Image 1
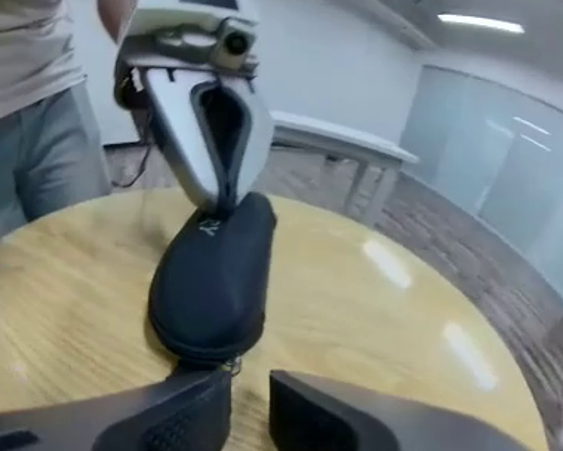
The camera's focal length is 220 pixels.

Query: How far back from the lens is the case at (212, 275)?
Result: 111 millimetres
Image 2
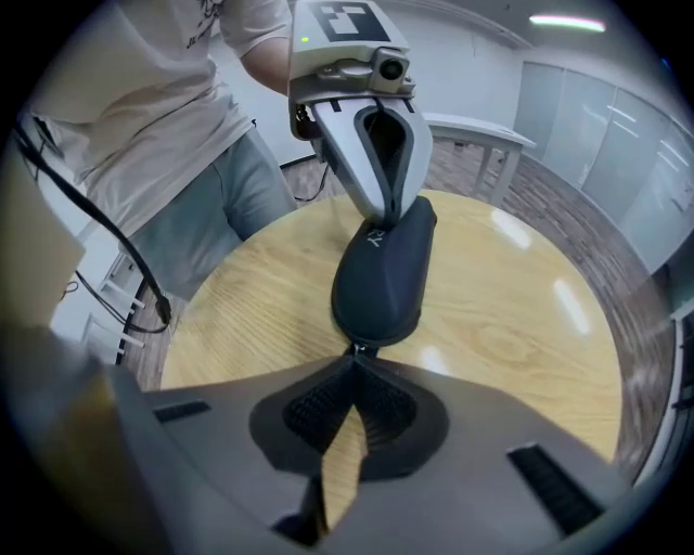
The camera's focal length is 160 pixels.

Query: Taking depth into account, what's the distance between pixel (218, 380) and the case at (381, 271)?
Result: 202 millimetres
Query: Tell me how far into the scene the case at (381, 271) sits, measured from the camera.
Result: 110 millimetres
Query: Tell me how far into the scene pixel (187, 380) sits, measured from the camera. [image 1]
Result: 76 millimetres
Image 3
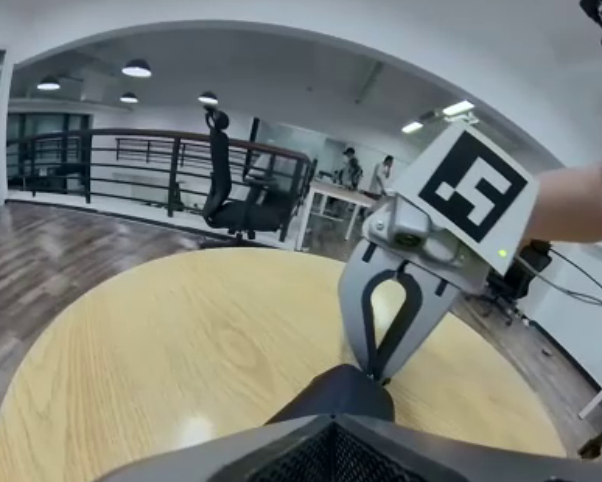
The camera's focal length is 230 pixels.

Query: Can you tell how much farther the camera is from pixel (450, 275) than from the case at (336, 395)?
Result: 44 millimetres
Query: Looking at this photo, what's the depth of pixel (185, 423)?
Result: 122 millimetres
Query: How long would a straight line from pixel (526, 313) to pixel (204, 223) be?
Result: 4788 millimetres
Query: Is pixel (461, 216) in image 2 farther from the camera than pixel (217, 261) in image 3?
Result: no
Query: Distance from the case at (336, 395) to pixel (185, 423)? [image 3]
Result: 106 millimetres
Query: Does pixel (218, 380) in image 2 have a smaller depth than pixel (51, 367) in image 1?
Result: no
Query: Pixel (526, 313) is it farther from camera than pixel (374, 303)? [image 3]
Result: yes
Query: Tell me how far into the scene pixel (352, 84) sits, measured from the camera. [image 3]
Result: 4617 millimetres
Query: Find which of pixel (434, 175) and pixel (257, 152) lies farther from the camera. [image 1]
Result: pixel (434, 175)
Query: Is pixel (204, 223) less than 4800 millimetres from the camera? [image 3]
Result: yes
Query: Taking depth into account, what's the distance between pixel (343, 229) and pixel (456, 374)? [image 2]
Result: 200 millimetres
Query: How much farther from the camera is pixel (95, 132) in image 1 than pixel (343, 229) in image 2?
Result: 56 millimetres
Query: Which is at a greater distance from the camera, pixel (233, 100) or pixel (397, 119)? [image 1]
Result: pixel (397, 119)
